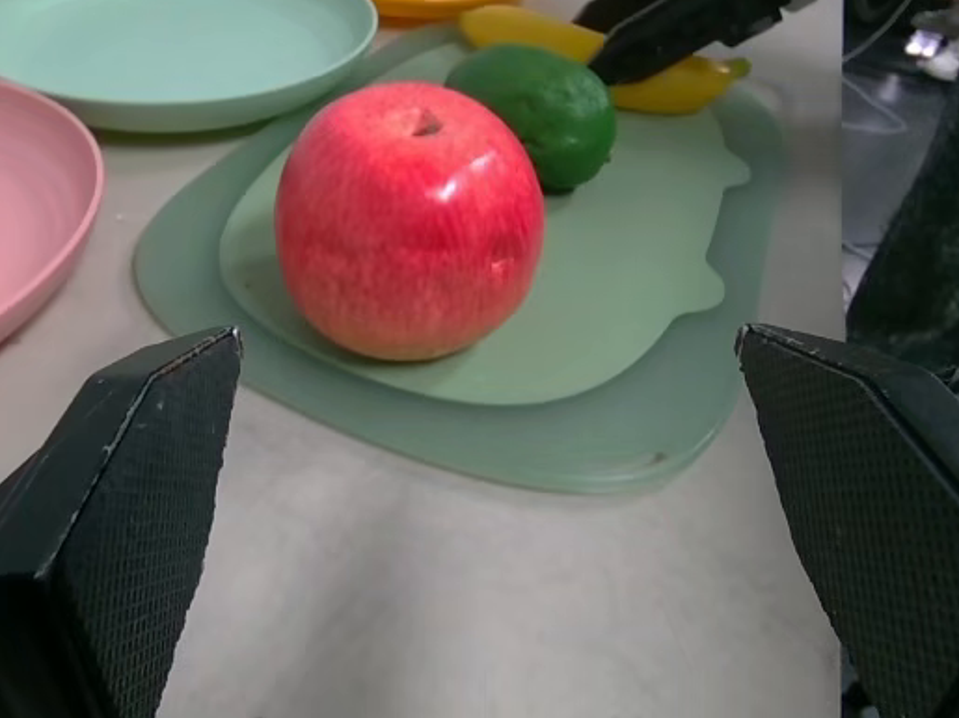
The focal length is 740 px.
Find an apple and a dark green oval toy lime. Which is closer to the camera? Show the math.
Apple: pixel (410, 205), depth ≈ 18.0 cm
Dark green oval toy lime: pixel (555, 103), depth ≈ 27.1 cm
Compare the depths: 18.0 < 27.1
Closer: apple
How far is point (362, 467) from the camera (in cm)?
19.2
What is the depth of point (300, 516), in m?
0.180
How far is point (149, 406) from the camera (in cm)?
7.3
